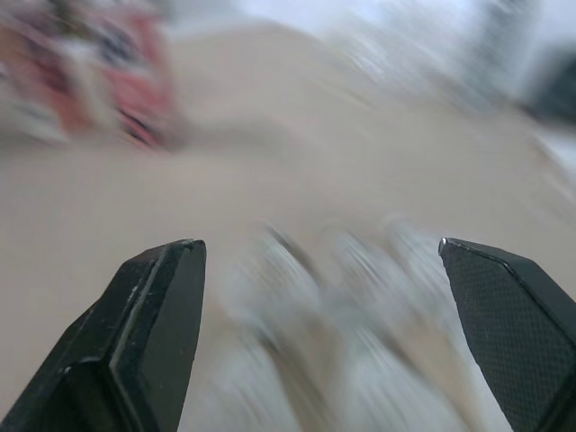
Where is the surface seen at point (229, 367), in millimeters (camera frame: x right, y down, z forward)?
(-35, 86, 200)

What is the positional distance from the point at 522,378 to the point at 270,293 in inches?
7.30

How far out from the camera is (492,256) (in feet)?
0.262

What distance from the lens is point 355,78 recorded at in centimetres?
55.6

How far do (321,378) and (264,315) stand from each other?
0.054 m

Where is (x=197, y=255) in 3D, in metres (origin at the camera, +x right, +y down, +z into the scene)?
(-0.025, 0.010, 0.094)

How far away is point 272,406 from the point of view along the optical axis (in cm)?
18.5

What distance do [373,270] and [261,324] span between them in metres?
0.092

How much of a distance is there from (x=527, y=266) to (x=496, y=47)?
0.513 meters

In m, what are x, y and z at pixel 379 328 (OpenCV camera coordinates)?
(0.057, 0.070, 0.223)

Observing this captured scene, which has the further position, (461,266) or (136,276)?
(461,266)

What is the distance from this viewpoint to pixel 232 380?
195 millimetres

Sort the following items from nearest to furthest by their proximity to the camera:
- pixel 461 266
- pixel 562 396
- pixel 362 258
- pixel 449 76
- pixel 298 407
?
1. pixel 562 396
2. pixel 461 266
3. pixel 298 407
4. pixel 362 258
5. pixel 449 76

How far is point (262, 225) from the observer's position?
0.296 metres

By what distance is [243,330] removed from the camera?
22.0 centimetres

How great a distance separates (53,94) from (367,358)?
1.308 ft

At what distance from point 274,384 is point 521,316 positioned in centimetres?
15.5

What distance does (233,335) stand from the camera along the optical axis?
0.713ft

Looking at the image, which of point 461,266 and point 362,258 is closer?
point 461,266

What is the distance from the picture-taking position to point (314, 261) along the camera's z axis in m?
0.265

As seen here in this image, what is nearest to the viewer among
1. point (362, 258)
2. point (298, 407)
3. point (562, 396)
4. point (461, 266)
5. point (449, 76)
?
point (562, 396)

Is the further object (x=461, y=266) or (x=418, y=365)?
(x=418, y=365)

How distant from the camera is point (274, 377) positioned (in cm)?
19.7
